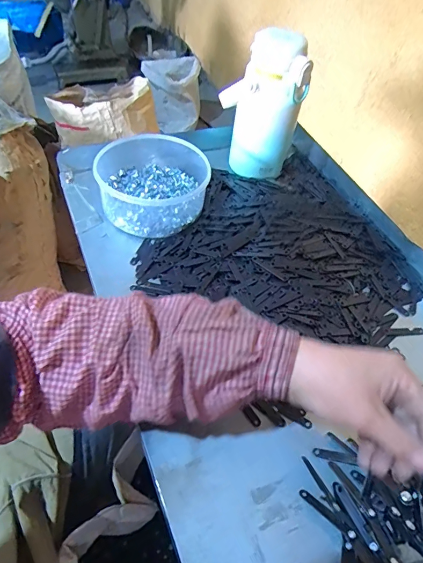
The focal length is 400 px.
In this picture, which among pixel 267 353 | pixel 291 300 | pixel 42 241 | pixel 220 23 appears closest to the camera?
pixel 267 353

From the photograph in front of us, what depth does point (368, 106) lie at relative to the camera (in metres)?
1.476

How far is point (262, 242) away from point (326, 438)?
24.7 centimetres

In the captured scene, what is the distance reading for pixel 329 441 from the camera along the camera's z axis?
1.232 feet

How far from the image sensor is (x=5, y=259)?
1192 mm

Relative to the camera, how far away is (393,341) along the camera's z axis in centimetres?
45.4

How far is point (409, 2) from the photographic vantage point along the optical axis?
1230mm

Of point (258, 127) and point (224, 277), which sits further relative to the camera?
point (258, 127)

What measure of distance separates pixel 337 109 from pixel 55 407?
165.8 centimetres

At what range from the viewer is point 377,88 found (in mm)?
1417

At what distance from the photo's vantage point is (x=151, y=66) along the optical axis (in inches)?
94.39

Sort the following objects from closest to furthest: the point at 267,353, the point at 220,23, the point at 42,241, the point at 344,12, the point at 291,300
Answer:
the point at 267,353, the point at 291,300, the point at 42,241, the point at 344,12, the point at 220,23

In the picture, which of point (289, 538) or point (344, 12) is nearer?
point (289, 538)

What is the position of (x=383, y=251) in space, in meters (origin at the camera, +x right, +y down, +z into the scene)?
(0.232, -0.040, 0.538)

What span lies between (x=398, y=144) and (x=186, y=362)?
56.75 inches

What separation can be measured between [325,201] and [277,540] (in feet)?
1.444

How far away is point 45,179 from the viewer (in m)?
1.178

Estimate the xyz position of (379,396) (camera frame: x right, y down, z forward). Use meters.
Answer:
(0.122, 0.084, 0.290)

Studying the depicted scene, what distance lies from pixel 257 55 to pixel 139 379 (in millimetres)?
456

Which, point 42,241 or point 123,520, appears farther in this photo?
point 42,241

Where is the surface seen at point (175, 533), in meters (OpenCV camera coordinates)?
(-0.028, 0.200, 0.317)

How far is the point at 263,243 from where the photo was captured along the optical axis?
20.31 inches

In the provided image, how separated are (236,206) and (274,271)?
13.1 cm
